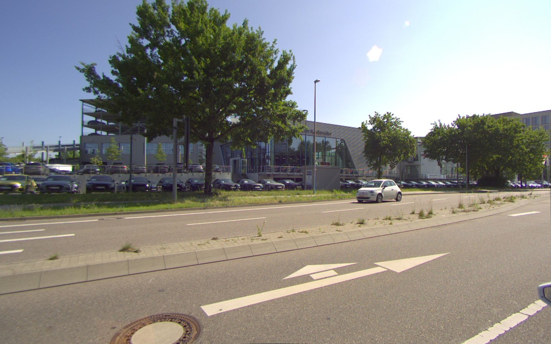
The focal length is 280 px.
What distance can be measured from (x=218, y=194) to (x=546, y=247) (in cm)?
1859

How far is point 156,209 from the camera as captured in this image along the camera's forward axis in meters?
13.5

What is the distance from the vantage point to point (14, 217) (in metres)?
10.6

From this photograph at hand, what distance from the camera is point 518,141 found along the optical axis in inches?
1813

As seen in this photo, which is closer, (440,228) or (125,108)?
(440,228)

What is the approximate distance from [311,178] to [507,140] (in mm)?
30302

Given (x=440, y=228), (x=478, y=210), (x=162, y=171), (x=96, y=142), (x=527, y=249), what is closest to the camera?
(x=527, y=249)

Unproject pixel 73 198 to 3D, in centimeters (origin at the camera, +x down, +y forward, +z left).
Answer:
(141, 1686, 1217)

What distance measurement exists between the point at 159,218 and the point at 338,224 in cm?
649

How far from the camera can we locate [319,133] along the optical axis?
52.1 meters

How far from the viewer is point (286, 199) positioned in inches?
726

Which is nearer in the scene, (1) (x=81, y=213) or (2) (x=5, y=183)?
(1) (x=81, y=213)

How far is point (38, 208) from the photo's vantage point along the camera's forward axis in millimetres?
11948

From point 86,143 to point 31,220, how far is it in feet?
271

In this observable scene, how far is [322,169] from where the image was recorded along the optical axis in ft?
104

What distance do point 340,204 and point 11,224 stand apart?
13574 millimetres

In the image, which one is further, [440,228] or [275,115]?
[275,115]

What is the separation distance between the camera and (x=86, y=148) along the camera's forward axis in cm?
7865

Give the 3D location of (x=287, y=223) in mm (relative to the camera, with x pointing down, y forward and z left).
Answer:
(1442, 8640, -287)

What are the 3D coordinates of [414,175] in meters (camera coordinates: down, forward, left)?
(0.22, 69.09, -33.57)

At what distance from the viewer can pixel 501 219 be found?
383 inches

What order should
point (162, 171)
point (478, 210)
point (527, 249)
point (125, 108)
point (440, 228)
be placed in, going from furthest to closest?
point (162, 171)
point (125, 108)
point (478, 210)
point (440, 228)
point (527, 249)

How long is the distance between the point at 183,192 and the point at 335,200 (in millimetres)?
11316
